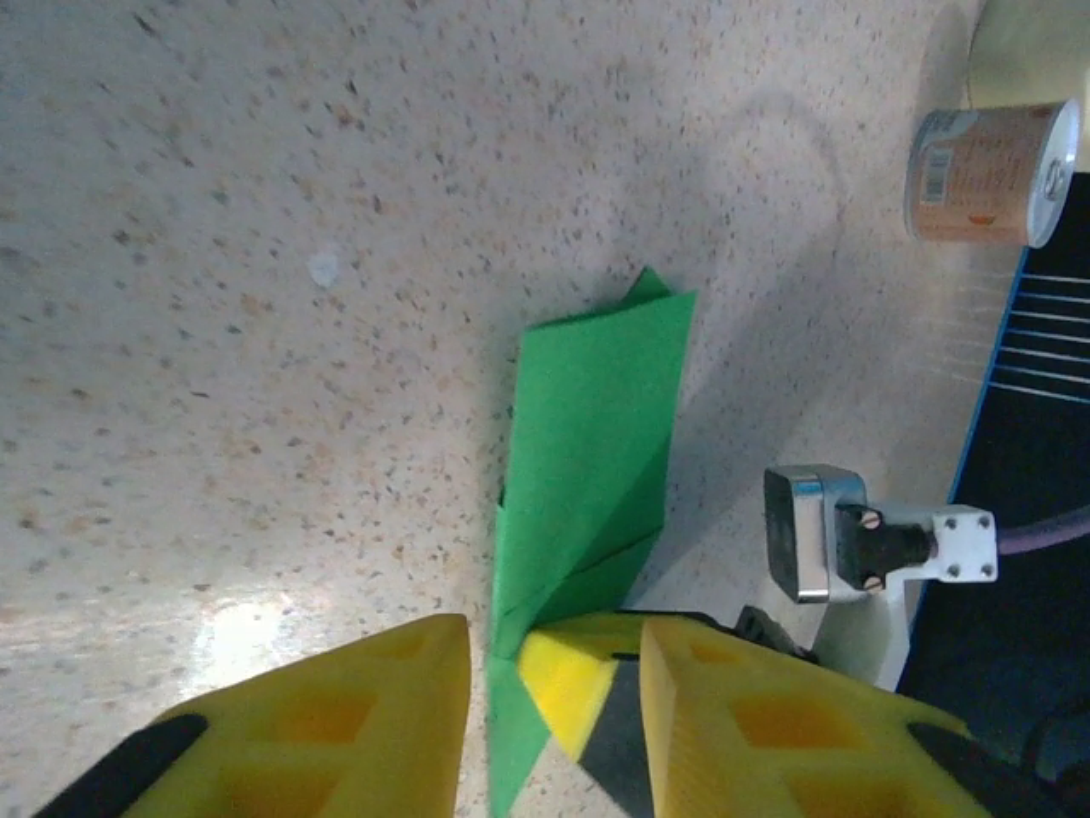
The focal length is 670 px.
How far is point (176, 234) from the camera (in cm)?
12.8
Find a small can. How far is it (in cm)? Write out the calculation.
Pixel: (990, 169)
Endpoints: (987, 240), (995, 109)
Apparent span = √((995 − 987)² + (240 − 109)²) = 131 px
Physical span ≈ 6.8 cm
Depth = focal length × physical span ÷ apparent span = 670 × 6.8 ÷ 131 = 34.8 cm
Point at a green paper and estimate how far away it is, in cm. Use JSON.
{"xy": [581, 515], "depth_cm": 23.0}
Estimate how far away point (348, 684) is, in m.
0.071
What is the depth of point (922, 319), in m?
0.449
